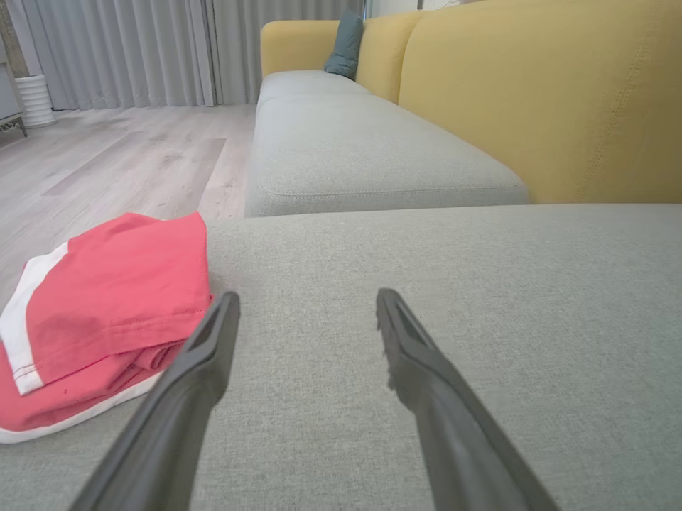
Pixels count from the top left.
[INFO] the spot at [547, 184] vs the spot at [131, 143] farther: the spot at [131, 143]
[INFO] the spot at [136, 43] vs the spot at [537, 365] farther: the spot at [136, 43]
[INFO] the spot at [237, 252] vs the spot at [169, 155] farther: the spot at [169, 155]
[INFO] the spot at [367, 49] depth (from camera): 2.04 m
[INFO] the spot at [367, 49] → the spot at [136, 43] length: 2.44 m
